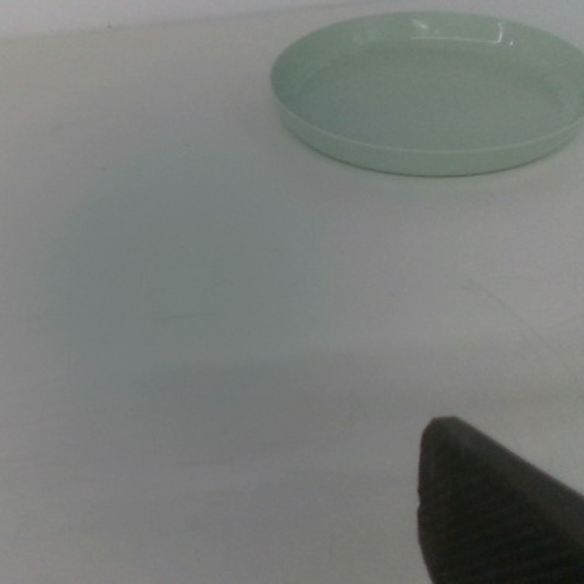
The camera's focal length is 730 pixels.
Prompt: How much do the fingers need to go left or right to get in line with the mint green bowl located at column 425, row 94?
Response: Right: 14.8 cm

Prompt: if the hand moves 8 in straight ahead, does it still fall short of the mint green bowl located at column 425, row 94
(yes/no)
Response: Yes

